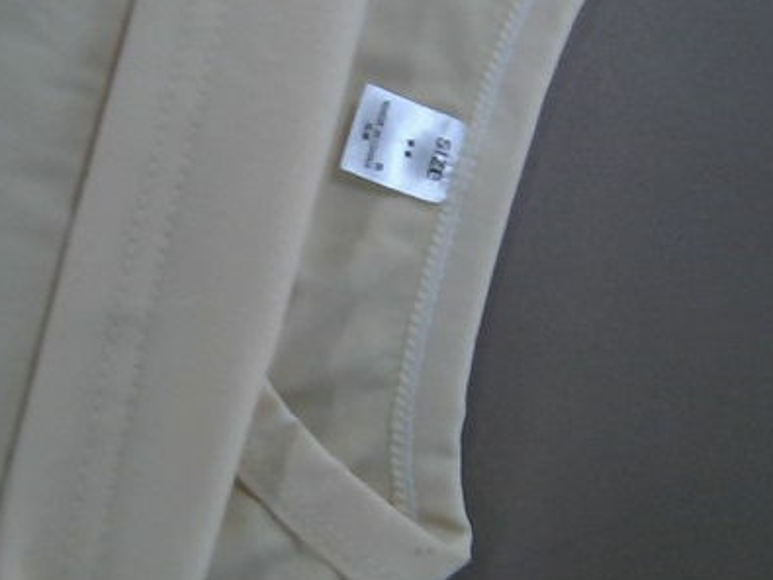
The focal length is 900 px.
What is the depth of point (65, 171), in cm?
19.3
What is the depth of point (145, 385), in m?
0.189
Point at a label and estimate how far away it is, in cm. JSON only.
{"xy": [404, 144], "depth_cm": 20.8}
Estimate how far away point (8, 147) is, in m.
0.191
